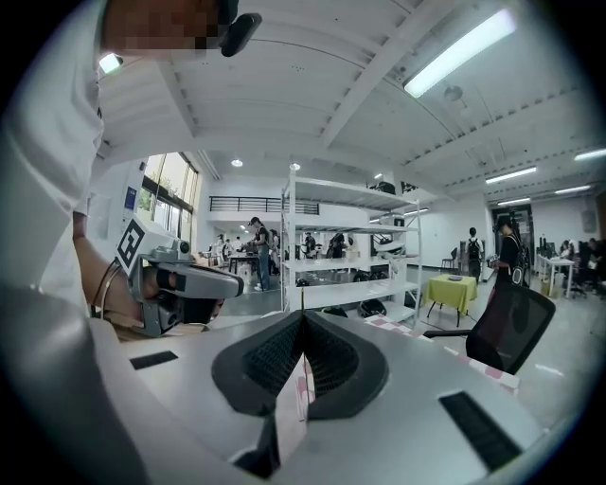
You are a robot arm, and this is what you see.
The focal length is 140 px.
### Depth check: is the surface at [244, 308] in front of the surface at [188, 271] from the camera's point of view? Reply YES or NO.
NO.

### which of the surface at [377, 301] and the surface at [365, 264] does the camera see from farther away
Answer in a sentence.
Given the surface at [377, 301] and the surface at [365, 264], the farther one from the lens is the surface at [377, 301].

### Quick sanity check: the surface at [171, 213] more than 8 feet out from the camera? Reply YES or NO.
YES.

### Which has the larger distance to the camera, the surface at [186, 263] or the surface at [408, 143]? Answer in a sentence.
Between the surface at [186, 263] and the surface at [408, 143], the one lying at greater depth is the surface at [408, 143].

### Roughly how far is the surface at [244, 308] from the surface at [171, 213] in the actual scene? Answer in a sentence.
The distance from the surface at [244, 308] to the surface at [171, 213] is 15.3 feet.

